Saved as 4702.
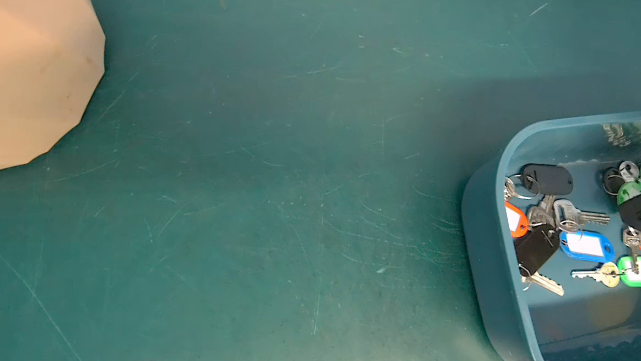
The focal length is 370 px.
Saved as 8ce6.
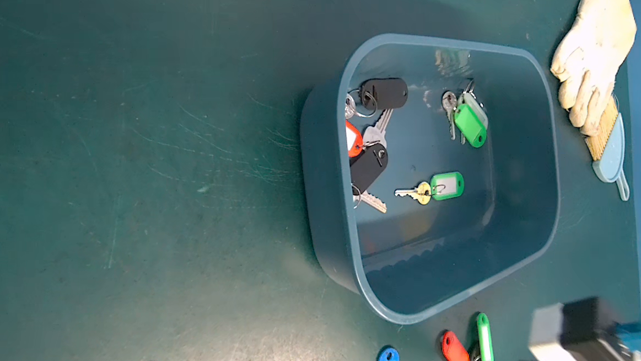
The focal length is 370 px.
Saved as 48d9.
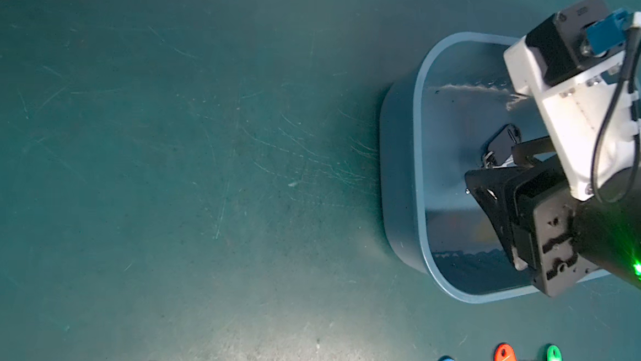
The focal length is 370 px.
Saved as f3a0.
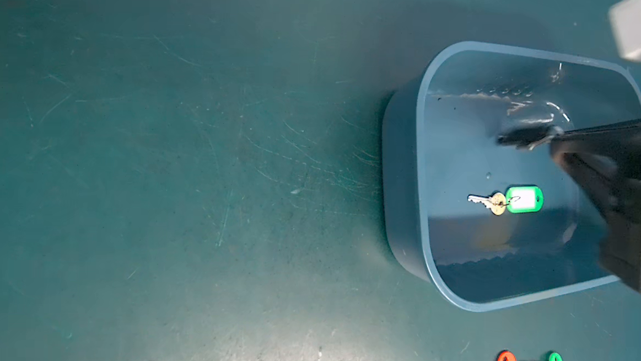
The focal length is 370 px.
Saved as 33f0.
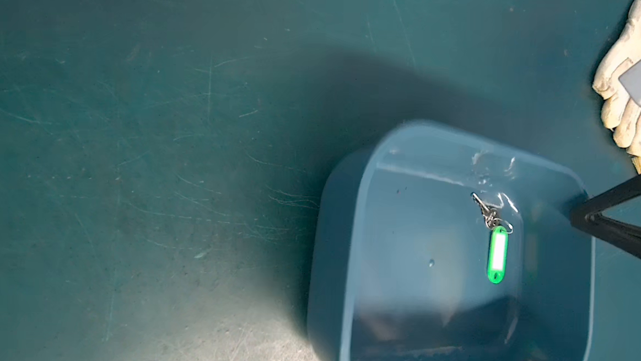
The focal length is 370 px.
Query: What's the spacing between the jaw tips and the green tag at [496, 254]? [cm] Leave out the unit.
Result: 28.2
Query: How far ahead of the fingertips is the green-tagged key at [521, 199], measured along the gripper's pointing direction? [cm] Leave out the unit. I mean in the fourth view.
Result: 21.8
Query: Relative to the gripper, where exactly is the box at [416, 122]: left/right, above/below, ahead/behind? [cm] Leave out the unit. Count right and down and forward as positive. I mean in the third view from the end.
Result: (4.6, -0.2, 14.0)
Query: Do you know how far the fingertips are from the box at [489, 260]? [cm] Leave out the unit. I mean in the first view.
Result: 17.1
